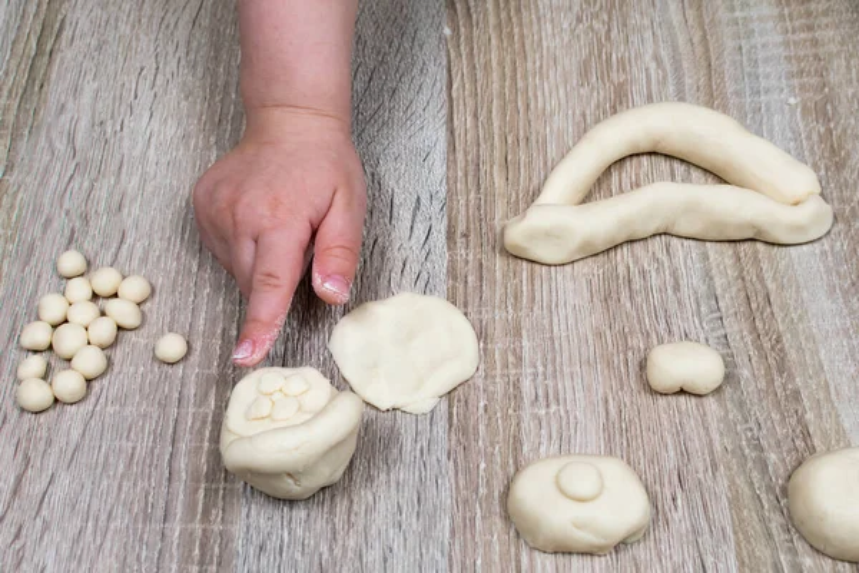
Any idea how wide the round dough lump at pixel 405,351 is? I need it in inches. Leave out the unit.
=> 2.6
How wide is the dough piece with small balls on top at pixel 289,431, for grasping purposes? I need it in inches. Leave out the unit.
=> 2.2
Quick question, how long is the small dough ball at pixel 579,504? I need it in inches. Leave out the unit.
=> 2.2
